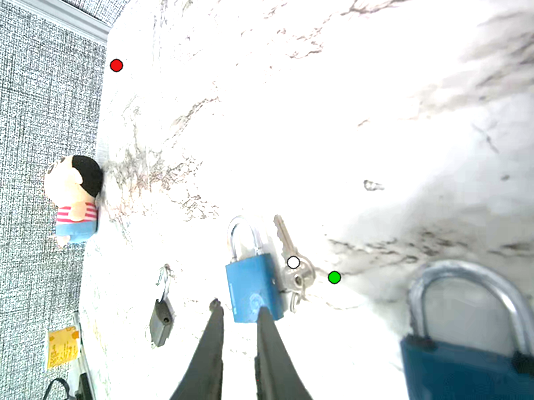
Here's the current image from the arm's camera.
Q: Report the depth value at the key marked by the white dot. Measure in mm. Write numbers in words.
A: one hundred thirty millimetres
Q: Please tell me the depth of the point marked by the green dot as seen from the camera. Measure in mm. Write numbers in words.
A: one hundred seventeen millimetres
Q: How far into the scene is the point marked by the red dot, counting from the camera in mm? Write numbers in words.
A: four hundred thirty millimetres
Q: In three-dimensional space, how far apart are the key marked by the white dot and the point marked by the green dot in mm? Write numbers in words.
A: twenty-three millimetres
